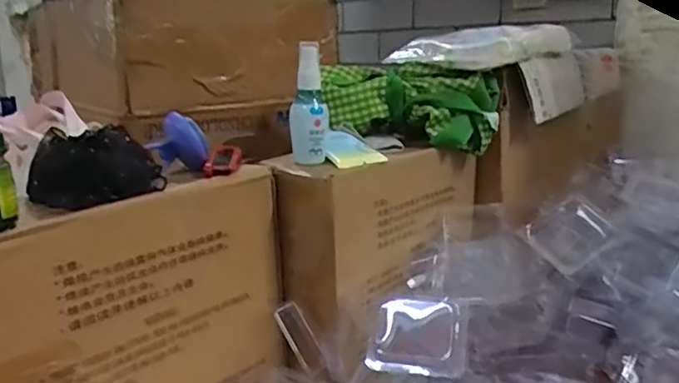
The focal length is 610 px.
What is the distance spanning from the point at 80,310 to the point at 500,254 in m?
0.420

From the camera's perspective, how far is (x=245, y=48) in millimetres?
822

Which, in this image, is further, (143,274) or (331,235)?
(331,235)

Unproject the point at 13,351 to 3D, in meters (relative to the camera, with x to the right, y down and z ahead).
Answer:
(-0.231, 0.113, 0.430)

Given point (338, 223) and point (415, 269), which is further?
point (415, 269)

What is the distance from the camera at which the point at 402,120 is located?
737 mm

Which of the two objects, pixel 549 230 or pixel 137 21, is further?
pixel 137 21

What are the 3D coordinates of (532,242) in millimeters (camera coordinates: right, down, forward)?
(208, 55, 654)

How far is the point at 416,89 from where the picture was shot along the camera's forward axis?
2.339ft

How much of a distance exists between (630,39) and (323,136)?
606mm

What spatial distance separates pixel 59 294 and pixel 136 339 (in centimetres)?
8.5

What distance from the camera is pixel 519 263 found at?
2.148ft

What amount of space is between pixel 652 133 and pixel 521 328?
47.4cm

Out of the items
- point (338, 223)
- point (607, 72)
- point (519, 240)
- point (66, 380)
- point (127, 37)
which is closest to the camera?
point (66, 380)

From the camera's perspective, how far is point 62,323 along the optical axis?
1.496 feet

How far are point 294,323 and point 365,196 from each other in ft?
0.469

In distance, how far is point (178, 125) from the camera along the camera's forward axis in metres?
0.603

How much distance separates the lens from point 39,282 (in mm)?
435

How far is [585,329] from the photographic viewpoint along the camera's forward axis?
0.664 m

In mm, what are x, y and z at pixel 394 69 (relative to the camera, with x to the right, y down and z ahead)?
(66, -147, 732)

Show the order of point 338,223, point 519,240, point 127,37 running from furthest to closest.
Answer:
1. point 127,37
2. point 519,240
3. point 338,223

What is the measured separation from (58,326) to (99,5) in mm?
467

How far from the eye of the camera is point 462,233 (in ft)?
2.501
